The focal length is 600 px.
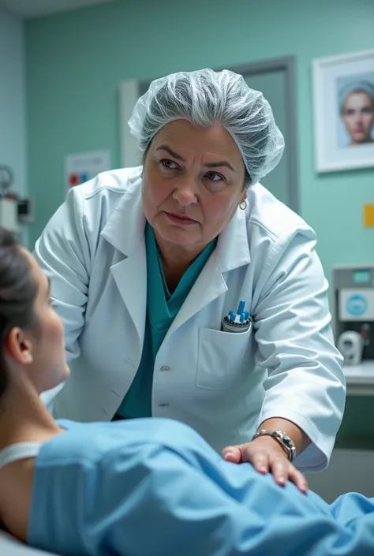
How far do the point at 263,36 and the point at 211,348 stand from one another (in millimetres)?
2180

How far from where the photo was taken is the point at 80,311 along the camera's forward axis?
1393 millimetres

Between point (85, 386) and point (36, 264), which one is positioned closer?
point (36, 264)

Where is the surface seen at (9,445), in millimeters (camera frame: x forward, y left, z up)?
(814, 240, -228)

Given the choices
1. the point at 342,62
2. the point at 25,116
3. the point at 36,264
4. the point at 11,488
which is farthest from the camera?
the point at 25,116

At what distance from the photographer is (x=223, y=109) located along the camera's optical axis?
1249mm

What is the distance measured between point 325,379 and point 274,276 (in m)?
0.26

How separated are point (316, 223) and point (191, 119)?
1809 mm

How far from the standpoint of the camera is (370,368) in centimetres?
254

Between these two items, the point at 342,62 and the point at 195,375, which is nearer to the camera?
the point at 195,375

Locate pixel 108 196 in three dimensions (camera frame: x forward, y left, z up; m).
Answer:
(1.50, 0.20, 0.20)

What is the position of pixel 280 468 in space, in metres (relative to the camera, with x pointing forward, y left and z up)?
(0.92, -0.14, -0.29)

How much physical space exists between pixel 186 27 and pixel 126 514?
9.74 ft

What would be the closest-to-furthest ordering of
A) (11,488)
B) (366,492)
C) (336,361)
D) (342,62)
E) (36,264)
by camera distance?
(11,488)
(36,264)
(336,361)
(366,492)
(342,62)

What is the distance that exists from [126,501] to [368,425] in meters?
2.34

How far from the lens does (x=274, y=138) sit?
4.56ft

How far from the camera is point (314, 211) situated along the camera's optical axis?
294 cm

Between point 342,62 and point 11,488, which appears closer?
point 11,488

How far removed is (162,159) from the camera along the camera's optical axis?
1.28 metres

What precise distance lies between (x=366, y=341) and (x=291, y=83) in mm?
1303

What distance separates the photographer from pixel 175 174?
1273 mm

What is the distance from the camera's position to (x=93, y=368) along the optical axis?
1.44m

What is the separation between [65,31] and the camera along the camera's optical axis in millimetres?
3490
